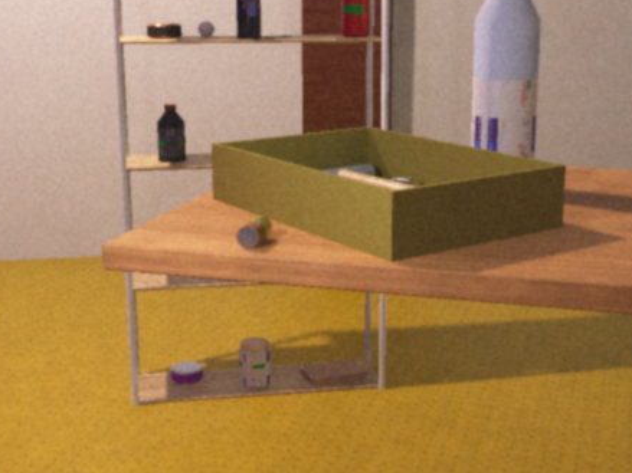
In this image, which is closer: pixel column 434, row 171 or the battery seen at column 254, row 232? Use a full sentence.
Of pixel column 434, row 171 and the battery seen at column 254, row 232, the shallower in depth is the battery seen at column 254, row 232.
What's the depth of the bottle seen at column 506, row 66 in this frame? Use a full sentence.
The depth at the bottle seen at column 506, row 66 is 1.36 m.
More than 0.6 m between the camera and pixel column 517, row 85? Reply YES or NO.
YES
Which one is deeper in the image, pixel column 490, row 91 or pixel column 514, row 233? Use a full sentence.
Between pixel column 514, row 233 and pixel column 490, row 91, the object deeper in the scene is pixel column 490, row 91.
